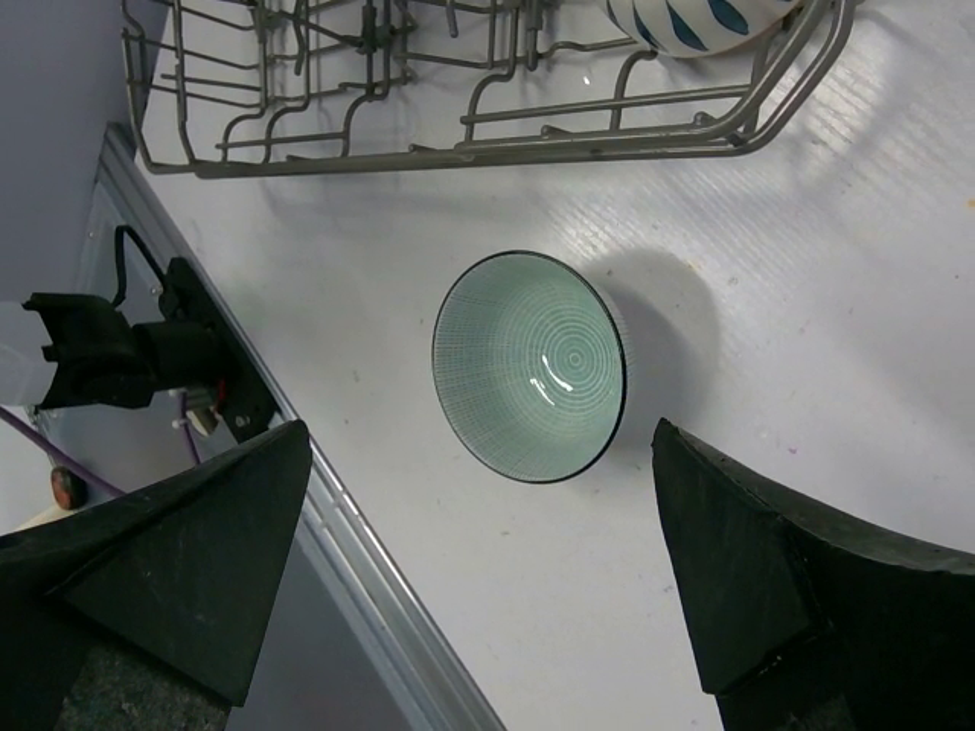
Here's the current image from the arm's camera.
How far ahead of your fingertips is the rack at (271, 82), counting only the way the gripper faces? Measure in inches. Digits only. 15.1
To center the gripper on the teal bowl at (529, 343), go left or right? right
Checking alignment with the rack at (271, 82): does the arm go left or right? left
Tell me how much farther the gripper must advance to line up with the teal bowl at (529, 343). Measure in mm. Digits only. 140
